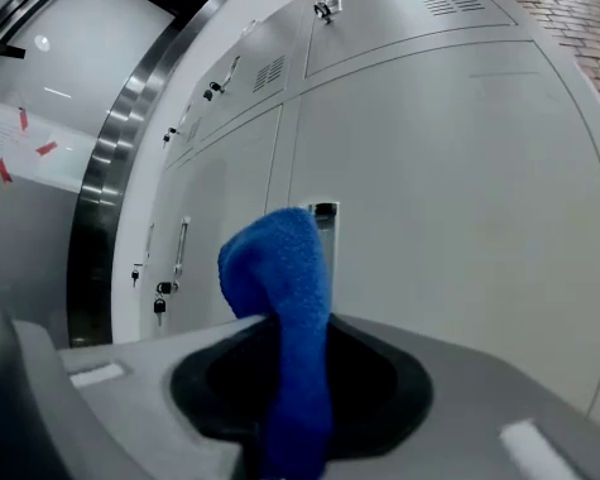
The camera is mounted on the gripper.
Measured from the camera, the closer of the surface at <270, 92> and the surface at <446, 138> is the surface at <446, 138>.
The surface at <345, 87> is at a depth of 16.4 centimeters.
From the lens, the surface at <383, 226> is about 13.2 centimeters away.
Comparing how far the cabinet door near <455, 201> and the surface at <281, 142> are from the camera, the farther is the surface at <281, 142>.
